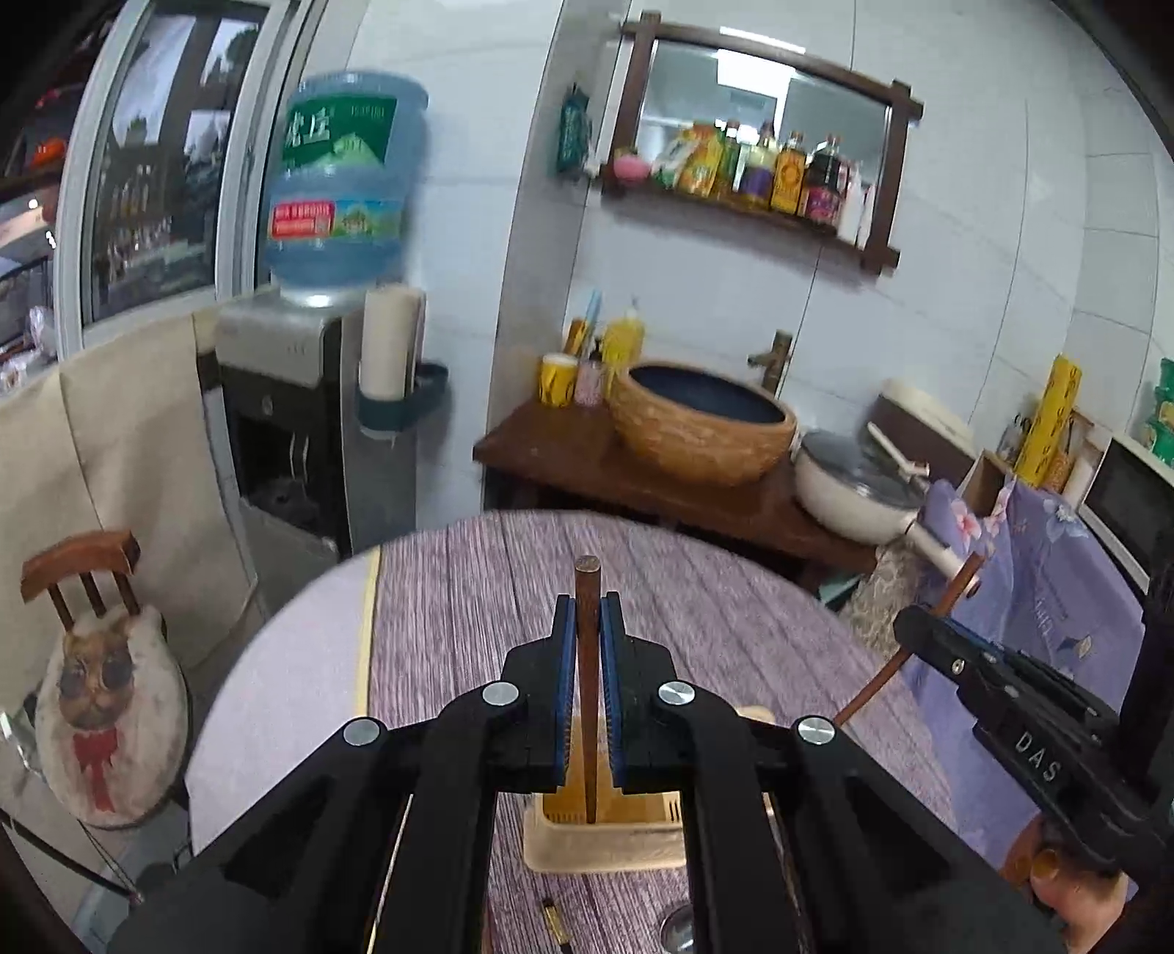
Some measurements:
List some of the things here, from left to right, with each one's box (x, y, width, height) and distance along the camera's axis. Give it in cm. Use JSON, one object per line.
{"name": "water dispenser", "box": [216, 288, 200, 324], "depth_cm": 70.1}
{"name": "blue water jug", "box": [265, 71, 163, 234], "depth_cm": 45.1}
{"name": "paper towel roll", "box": [359, 284, 65, 117], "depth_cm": 58.7}
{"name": "yellow cup", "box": [539, 353, 39, 54], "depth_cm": 101.3}

